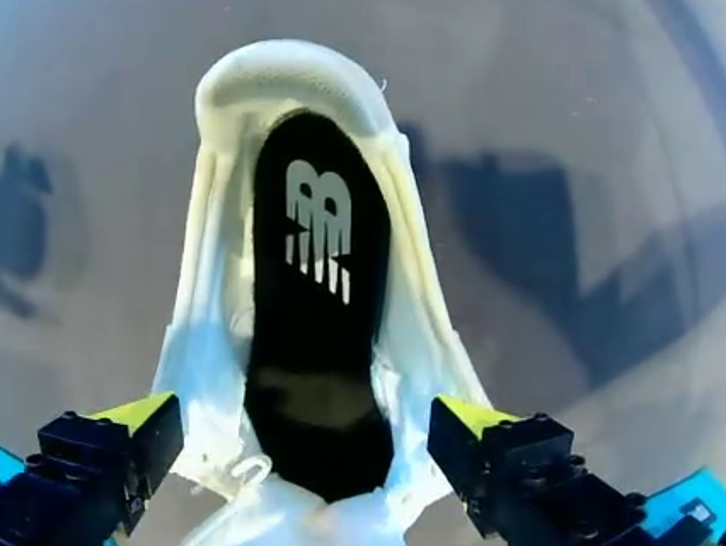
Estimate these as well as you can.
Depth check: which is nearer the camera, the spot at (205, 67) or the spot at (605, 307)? the spot at (205, 67)
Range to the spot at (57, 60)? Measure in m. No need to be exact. roughly 0.15 m
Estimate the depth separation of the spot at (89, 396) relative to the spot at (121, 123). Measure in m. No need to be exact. roughly 0.03 m
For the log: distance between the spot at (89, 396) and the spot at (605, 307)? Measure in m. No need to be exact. roughly 0.38 m
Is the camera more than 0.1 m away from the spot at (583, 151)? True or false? true
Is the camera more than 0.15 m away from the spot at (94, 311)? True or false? true
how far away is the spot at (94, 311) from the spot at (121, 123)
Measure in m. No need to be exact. roughly 0.12 m
